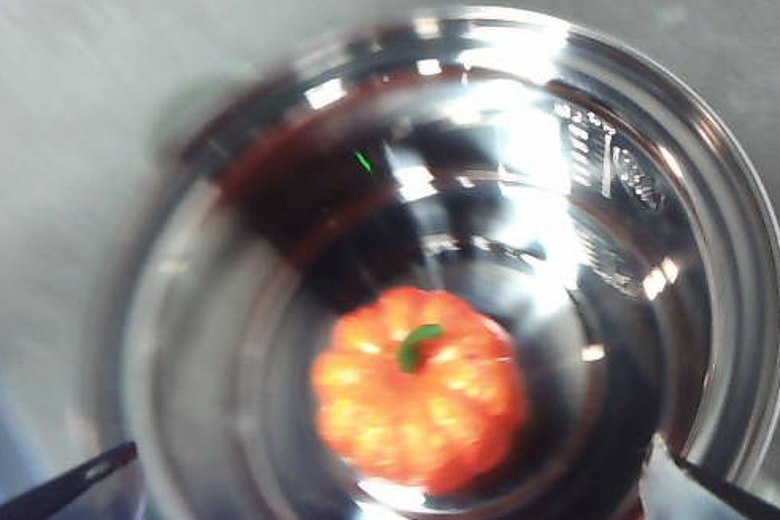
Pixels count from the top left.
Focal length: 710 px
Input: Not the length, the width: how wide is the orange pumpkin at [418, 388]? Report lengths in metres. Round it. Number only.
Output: 0.09
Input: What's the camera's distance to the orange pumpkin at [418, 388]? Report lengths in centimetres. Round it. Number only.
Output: 28
